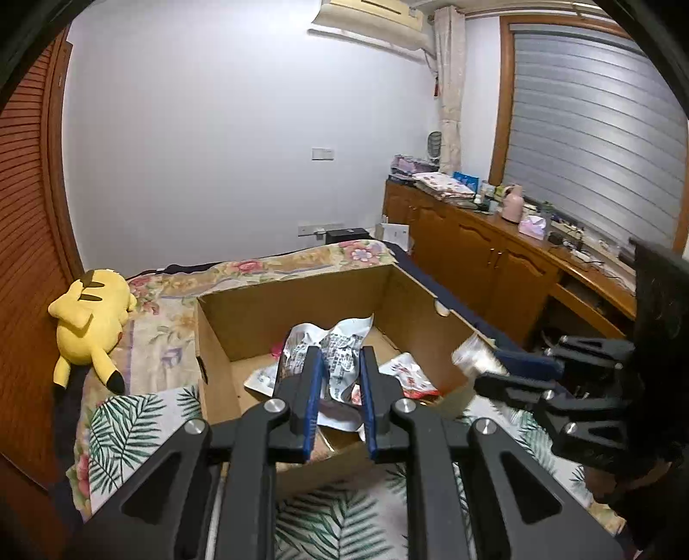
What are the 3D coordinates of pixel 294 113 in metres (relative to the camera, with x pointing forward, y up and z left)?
(1.526, 1.189, 0.331)

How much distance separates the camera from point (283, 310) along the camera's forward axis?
1.218 feet

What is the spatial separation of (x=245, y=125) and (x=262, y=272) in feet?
3.590

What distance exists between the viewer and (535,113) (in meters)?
1.144

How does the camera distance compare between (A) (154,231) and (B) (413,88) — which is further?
(B) (413,88)

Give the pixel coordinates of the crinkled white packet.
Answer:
(340, 357)

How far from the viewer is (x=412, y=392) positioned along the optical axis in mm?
342

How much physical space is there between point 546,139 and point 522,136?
7.61 inches

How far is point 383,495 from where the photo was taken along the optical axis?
0.731 feet

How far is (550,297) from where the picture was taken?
1075 mm

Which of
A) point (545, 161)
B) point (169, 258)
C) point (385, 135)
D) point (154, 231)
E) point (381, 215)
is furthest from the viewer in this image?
point (381, 215)

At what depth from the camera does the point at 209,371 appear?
23.7 cm

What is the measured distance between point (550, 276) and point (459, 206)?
0.751m

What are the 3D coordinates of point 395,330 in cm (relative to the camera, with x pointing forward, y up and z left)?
(43.1, -7.4, -9.0)

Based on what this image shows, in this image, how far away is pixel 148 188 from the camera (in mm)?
1319

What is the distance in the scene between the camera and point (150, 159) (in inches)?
48.30

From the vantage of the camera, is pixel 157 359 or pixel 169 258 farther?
pixel 169 258

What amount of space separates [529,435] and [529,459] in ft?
1.205
